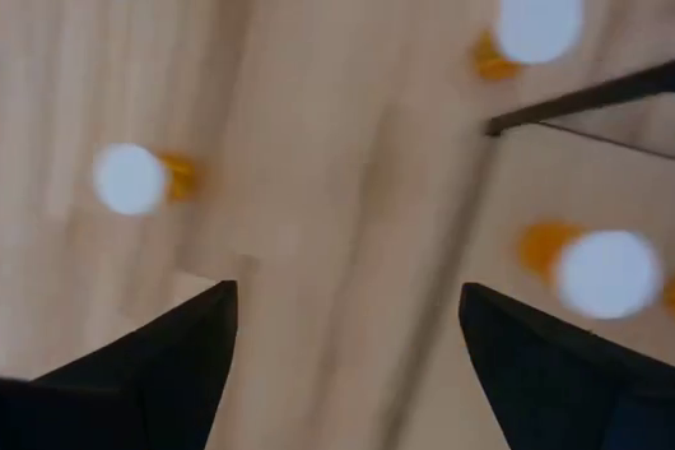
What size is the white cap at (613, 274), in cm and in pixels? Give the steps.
Actual size ≈ 5.1 cm
Edges: (555, 274), (661, 274)
Size in pixels = 661 - 555 = 106 px
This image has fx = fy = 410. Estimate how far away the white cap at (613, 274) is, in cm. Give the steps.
Depth = focal length · actual size / size in pixels = 410 · 5.1 / 106 = 19.7 cm
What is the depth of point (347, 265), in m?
0.327
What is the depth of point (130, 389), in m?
0.056
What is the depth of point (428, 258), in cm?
32.1
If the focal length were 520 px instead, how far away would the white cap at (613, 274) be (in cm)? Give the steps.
Depth = focal length · actual size / size in pixels = 520 · 5.1 / 106 = 25.0 cm
